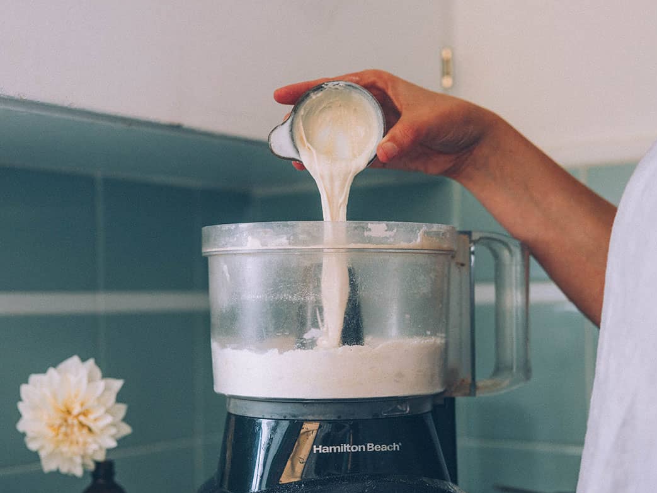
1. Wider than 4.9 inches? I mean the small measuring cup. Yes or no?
No
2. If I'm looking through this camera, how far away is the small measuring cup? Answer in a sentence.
The distance from the camera to the small measuring cup comes out to 41.0 inches.
